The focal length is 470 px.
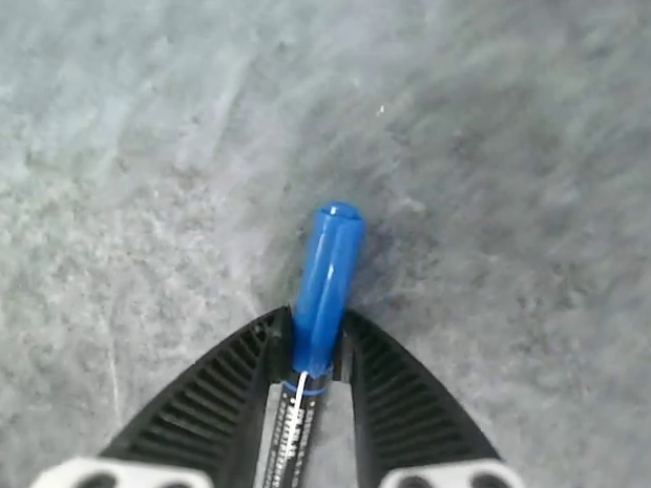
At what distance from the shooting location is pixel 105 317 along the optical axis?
132 mm

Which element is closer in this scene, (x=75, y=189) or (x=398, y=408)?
(x=398, y=408)

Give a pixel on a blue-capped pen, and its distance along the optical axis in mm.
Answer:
(328, 257), 104 mm

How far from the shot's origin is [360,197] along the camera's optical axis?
0.370ft

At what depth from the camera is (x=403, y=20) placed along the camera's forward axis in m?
0.104

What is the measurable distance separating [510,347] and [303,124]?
73 mm

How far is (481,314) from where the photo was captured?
0.372 feet

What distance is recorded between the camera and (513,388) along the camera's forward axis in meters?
0.116

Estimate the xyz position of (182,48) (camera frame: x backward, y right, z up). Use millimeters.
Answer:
(-114, -34, 46)

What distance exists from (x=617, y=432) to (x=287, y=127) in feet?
0.360

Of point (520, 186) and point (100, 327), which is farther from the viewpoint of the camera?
point (100, 327)

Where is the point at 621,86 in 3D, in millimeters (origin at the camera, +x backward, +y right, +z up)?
(-99, 63, 33)

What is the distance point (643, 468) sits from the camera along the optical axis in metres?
0.115

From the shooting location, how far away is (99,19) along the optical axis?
0.116 meters

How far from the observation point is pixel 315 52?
10.8 cm
